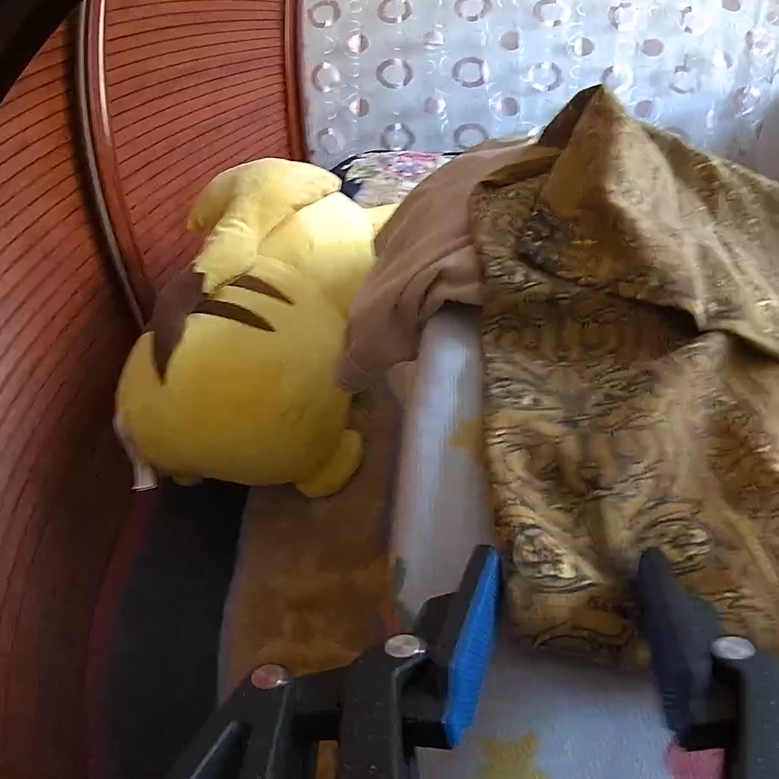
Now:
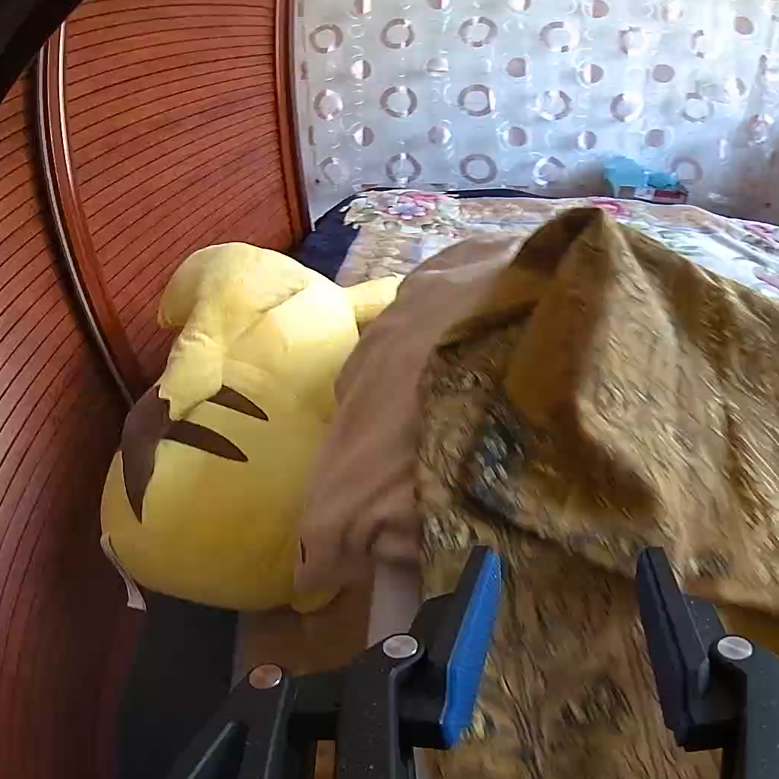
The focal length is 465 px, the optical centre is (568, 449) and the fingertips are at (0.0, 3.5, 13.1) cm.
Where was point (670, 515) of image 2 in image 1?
[688, 267]
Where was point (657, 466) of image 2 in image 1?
[672, 238]
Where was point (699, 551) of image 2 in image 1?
[714, 298]
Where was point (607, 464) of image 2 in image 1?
[632, 225]
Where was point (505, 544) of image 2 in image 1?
[553, 284]
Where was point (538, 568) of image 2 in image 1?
[580, 303]
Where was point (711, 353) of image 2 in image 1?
[703, 197]
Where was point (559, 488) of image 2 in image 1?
[594, 251]
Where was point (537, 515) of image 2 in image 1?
[578, 270]
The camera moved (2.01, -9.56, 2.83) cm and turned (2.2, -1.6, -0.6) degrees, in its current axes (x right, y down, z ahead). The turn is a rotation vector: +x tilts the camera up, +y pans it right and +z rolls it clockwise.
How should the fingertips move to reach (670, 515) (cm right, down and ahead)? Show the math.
Same point in image 1: (688, 267)
Lens distortion: too large to triangulate
Estimated depth ≈ 15.9 cm
Right of the camera = (x - centre x) × depth / focal length = (670 - 568) × 15.9 / 465 = 3.5 cm
Down from the camera = (y - centre y) × depth / focal length = (515 - 449) × 15.9 / 465 = 2.3 cm
Offset = (right, down, depth) - fingertips = (3.5, 2.3, 15.9) - (0.0, 3.5, 13.1) = (3.5, -1.2, 2.8) cm
Between the fingers? no
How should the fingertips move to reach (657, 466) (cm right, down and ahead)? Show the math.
Same point in image 1: (672, 238)
Lens distortion: too large to triangulate
Estimated depth ≈ 16.8 cm
Right of the camera = (x - centre x) × depth / focal length = (657 - 568) × 16.8 / 465 = 3.2 cm
Down from the camera = (y - centre y) × depth / focal length = (466 - 449) × 16.8 / 465 = 0.6 cm
Offset = (right, down, depth) - fingertips = (3.2, 0.6, 16.8) - (0.0, 3.5, 13.1) = (3.2, -2.9, 3.7) cm
Between the fingers? no
